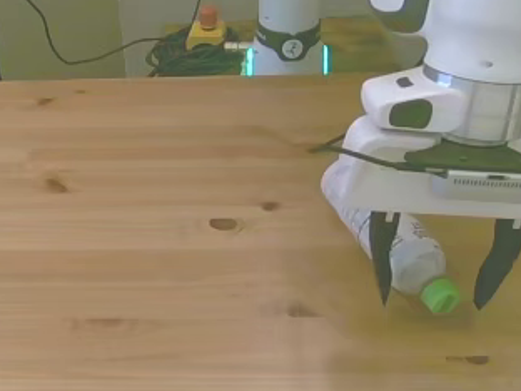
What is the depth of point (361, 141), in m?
0.517
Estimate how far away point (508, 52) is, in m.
0.469
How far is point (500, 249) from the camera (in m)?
0.558
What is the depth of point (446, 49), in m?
0.491
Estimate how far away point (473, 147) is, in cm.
50.6
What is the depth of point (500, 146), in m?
0.511
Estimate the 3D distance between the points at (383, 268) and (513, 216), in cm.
11.5
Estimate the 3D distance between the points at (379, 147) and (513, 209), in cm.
12.5
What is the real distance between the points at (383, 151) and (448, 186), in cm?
6.2
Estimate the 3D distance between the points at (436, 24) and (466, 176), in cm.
12.7
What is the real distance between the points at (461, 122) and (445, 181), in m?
0.063
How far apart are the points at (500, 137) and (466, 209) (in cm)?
7.8
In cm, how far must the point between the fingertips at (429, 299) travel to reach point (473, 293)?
4.1
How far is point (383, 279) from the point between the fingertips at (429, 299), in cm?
5.5
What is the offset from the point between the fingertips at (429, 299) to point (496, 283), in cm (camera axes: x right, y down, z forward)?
5.0, -2.1, -2.3
